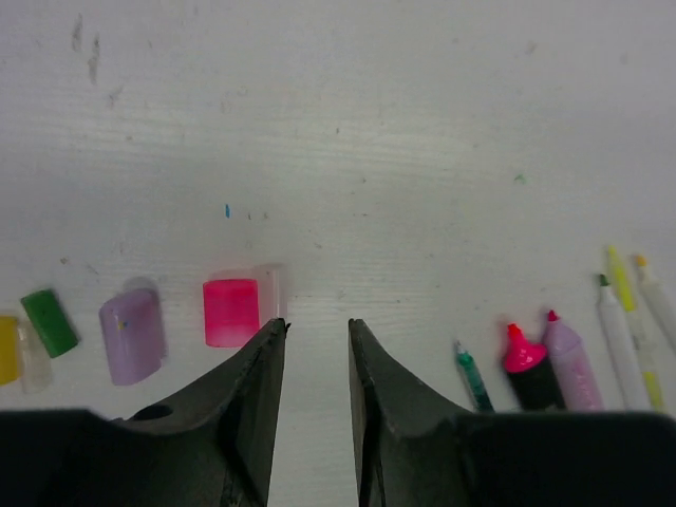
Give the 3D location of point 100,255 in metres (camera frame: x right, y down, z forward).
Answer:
(-0.114, -0.001, 0.192)

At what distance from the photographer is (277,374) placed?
0.392 ft

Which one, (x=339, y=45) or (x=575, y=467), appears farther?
(x=339, y=45)

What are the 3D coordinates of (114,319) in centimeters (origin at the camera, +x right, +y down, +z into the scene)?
(-10.1, 2.8, 17.9)

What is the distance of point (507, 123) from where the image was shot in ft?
0.723

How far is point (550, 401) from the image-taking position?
24.6 cm

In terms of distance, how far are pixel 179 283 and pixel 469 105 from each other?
0.570 ft

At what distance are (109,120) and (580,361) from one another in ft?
0.931

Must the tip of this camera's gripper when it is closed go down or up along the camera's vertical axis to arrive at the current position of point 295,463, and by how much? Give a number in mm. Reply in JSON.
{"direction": "down", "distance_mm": 94}

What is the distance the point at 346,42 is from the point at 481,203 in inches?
4.27

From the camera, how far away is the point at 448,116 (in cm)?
21.3

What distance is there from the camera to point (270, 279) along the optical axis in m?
0.211

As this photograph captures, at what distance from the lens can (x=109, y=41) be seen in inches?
6.92

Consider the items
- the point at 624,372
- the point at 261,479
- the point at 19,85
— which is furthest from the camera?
the point at 624,372

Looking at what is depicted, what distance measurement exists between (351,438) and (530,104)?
0.213 metres

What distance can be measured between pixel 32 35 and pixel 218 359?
0.541ft

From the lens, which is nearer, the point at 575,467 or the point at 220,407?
the point at 575,467

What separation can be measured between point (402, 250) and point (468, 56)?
0.105 meters

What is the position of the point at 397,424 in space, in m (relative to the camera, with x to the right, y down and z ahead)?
(0.008, 0.025, 0.061)

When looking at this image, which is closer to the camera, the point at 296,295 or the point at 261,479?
the point at 261,479

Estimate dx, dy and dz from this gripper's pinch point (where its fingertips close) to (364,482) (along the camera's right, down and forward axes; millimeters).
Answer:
(13, 26, -56)

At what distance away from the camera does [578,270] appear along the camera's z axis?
0.815ft

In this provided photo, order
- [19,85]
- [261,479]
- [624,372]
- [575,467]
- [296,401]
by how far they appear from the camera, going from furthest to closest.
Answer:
[624,372] → [296,401] → [19,85] → [261,479] → [575,467]

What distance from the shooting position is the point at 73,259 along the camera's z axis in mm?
190

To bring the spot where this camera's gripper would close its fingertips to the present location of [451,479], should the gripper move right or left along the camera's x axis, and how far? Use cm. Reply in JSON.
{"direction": "right", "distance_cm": 1.9}

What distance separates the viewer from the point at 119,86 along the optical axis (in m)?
0.180

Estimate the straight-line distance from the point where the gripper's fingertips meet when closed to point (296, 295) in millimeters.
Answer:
69
